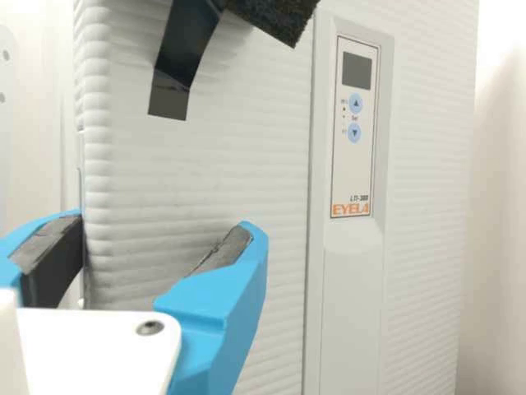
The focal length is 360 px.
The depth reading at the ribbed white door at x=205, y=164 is 16.2 cm.
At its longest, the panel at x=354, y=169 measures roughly 10.2 cm.
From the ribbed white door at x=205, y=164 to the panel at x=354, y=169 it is 9.7 cm.
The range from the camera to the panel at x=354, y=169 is 21.6 cm.
